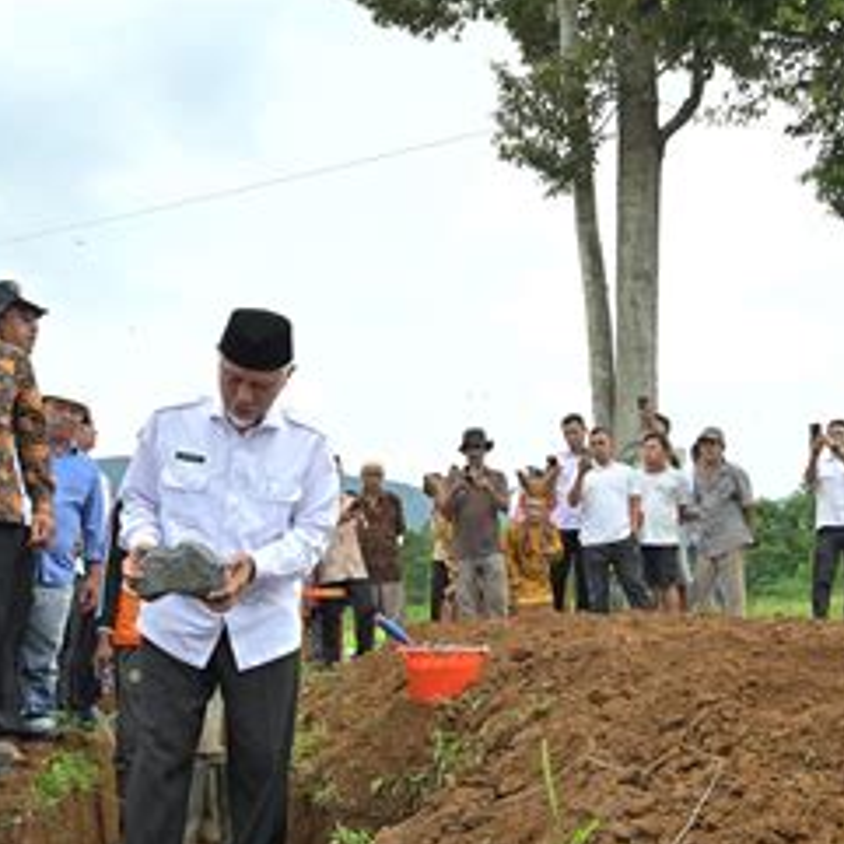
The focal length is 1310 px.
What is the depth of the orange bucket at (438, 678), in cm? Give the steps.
Edge pixels: (399, 652), (488, 652)
Physical span ≈ 35.9 cm
Apparent span = 488 − 399 = 89 px
Distance from the camera = focal length × physical span ÷ apparent span = 1310 × 35.9 ÷ 89 = 528.4 cm
